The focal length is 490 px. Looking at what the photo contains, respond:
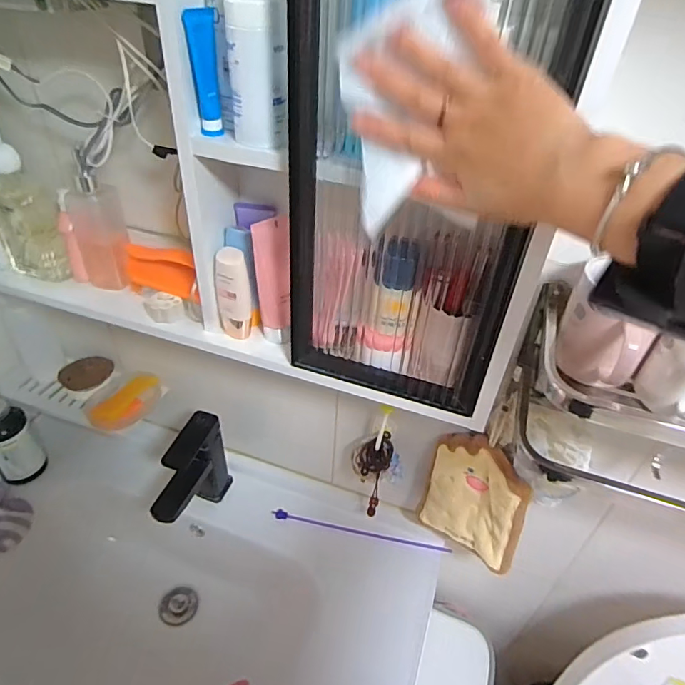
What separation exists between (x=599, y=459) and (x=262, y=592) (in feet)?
1.771

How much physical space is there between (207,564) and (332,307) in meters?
0.554

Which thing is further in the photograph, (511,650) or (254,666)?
(511,650)

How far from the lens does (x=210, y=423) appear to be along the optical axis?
743 millimetres

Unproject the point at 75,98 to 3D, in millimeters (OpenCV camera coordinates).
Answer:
(-312, -285, 574)

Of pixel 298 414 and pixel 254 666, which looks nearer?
pixel 254 666

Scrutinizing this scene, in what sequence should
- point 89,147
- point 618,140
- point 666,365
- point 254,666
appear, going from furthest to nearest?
point 254,666
point 89,147
point 666,365
point 618,140

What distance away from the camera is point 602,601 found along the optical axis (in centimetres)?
83.8

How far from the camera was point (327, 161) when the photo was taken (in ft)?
1.323

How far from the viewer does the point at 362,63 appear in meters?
0.335

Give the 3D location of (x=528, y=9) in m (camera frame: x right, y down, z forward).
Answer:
(0.138, -0.247, 0.363)

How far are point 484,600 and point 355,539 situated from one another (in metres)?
0.314

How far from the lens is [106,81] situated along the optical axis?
555mm

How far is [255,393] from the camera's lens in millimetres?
1009

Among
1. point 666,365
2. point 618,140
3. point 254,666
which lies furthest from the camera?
point 254,666

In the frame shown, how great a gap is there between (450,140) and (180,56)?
24.4 centimetres

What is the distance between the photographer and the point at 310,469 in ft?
3.552

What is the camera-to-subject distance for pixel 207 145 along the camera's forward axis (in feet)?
1.495

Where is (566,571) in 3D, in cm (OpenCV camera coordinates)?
(38.3, 39.1, 84.3)

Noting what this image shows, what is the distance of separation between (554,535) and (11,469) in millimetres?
907

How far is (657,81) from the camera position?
16.54 inches

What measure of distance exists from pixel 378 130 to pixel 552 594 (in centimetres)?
85.0
